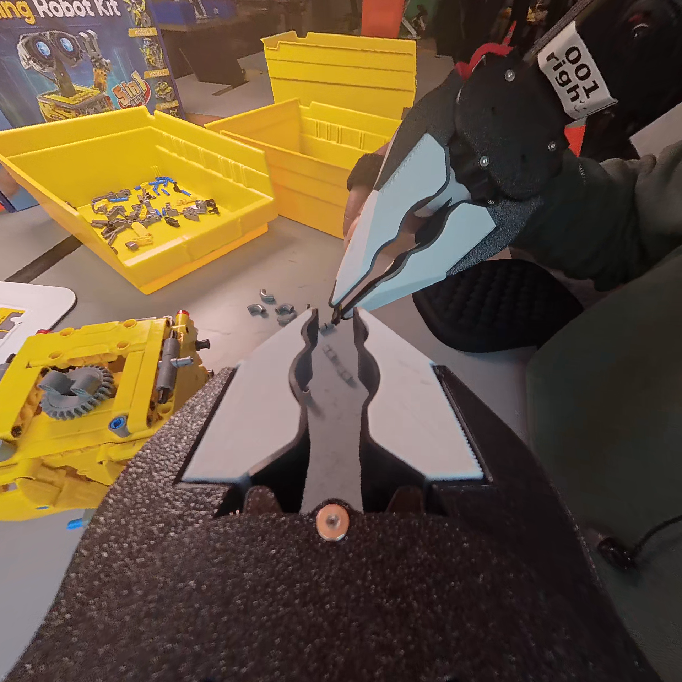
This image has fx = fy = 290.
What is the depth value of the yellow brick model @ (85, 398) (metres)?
0.136 m
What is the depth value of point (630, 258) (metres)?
0.292 m
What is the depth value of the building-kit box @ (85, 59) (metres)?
0.408 m
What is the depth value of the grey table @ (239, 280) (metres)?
0.354 m
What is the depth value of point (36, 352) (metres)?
0.153 m
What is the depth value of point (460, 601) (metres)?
0.043 m
